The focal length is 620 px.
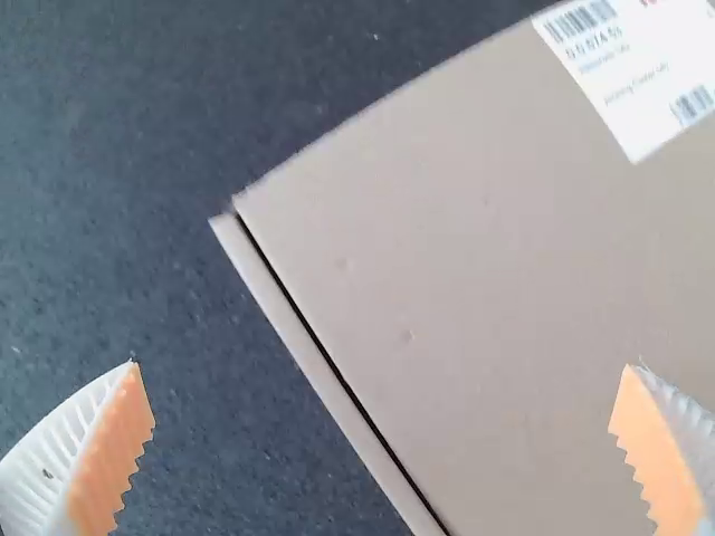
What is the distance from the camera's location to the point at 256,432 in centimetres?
23.7

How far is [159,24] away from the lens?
27.7 cm

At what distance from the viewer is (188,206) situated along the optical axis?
256 millimetres

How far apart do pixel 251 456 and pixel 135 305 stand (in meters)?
0.08

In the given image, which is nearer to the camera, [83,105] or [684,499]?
[684,499]

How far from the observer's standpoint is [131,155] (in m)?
0.26

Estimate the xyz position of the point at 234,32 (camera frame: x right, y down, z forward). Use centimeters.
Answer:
(-7.4, -12.1, 27.3)

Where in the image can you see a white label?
[630, 67]

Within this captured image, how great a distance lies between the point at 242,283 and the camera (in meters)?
0.25

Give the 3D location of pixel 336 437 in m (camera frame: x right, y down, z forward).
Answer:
(-0.019, 0.062, 0.237)

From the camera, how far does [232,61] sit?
27.0 centimetres

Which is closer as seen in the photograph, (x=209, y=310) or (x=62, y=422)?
(x=62, y=422)

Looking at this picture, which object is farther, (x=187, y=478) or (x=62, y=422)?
(x=187, y=478)

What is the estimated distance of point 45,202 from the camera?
0.848 ft

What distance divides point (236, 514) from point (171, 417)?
0.05 meters

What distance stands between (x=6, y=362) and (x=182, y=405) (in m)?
0.10

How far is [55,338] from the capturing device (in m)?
0.24

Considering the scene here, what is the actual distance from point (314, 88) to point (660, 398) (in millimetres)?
209
